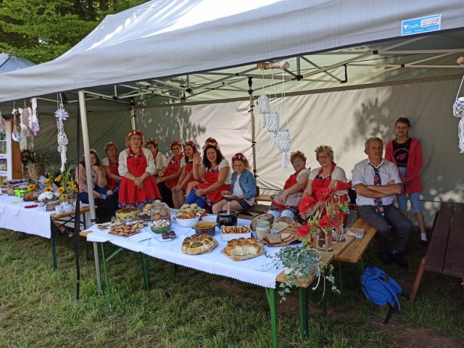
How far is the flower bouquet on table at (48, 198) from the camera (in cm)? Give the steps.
Endpoints: (47, 187), (47, 211)
Actual size ≈ 27.0 cm
Size in the image = 211 - 187 = 24 px
Focal length ≈ 330 px
Depth = focal length · actual size / size in the image = 330 · 27.0 / 24 = 371.2 cm
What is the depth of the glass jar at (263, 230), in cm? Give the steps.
Endpoints: (260, 219), (260, 241)
Actual size ≈ 15.0 cm
Size in the image = 241 - 219 = 22 px
Depth = focal length · actual size / size in the image = 330 · 15.0 / 22 = 225.0 cm
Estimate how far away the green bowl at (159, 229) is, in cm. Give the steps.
Endpoints: (151, 230), (170, 229)
Actual size ≈ 15.5 cm
Size in the image = √((170 - 151)² + (230 - 229)²) = 19 px
Depth = focal length · actual size / size in the image = 330 · 15.5 / 19 = 269.2 cm
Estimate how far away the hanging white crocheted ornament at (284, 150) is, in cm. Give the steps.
Endpoints: (283, 129), (283, 168)
Actual size ≈ 26.3 cm
Size in the image = 168 - 129 = 39 px
Depth = focal length · actual size / size in the image = 330 · 26.3 / 39 = 222.5 cm
